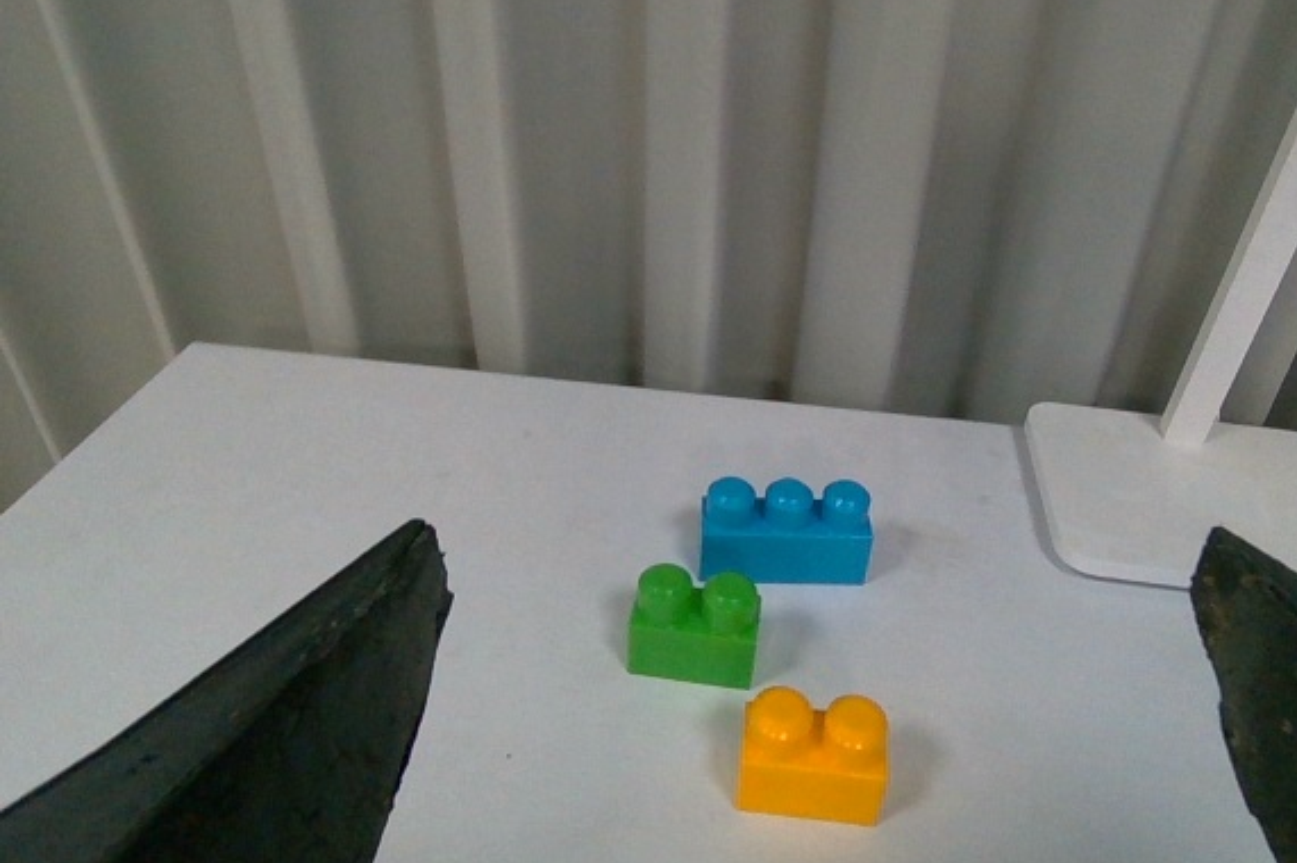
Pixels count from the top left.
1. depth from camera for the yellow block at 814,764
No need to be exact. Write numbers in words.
thirty-eight centimetres
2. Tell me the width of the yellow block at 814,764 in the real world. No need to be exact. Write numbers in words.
six centimetres
